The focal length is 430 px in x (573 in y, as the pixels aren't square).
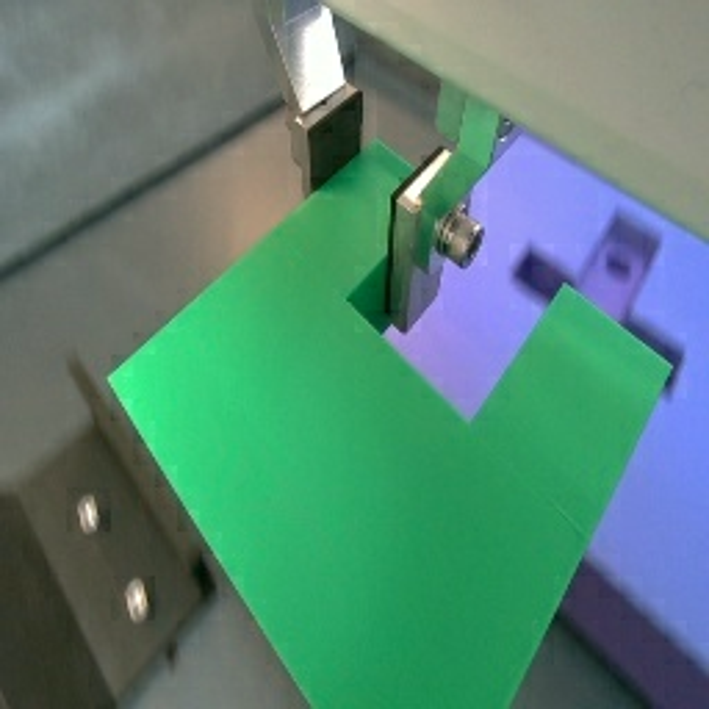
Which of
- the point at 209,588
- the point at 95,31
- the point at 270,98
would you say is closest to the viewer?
the point at 209,588

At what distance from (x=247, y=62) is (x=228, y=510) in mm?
442

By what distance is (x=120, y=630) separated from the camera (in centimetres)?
21.7

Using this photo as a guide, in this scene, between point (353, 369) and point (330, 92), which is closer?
point (353, 369)

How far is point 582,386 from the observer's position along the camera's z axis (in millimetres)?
106

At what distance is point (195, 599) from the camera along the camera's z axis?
22.6 centimetres

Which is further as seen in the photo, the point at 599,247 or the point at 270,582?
the point at 599,247

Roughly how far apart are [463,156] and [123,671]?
23.0cm

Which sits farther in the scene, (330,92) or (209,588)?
(209,588)

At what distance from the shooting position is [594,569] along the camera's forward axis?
0.20 metres

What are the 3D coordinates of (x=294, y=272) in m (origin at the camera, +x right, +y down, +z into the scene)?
(-0.015, -0.018, 0.125)

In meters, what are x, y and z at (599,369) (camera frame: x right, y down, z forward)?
(0.063, 0.003, 0.107)

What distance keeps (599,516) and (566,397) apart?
0.85 inches

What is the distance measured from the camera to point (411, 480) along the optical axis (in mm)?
99

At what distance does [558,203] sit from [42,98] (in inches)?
16.37

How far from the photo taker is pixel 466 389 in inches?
9.39

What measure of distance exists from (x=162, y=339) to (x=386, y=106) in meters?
0.43

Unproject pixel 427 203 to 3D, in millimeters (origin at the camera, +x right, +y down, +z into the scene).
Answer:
(21, -30, 113)

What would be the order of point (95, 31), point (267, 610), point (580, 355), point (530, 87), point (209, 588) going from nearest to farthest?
1. point (530, 87)
2. point (267, 610)
3. point (580, 355)
4. point (209, 588)
5. point (95, 31)

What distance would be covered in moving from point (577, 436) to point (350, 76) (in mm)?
486

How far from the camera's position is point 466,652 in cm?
8.5

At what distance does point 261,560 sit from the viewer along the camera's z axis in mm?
93

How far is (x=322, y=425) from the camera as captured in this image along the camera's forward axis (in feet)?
0.35
